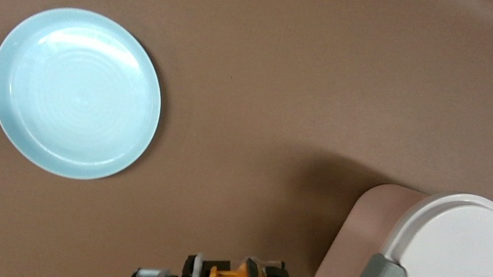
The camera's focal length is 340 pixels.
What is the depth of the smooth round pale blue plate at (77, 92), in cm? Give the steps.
Physical span ≈ 18.6 cm
Opposite edges: (31, 160), (120, 26)
Span in the image = √((120 - 31)² + (160 - 26)²) = 161 px
Distance = focal length · physical span / span in the image = 340 · 18.6 / 161 = 39.3 cm
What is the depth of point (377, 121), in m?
0.426
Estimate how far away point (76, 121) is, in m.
0.393
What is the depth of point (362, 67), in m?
0.409
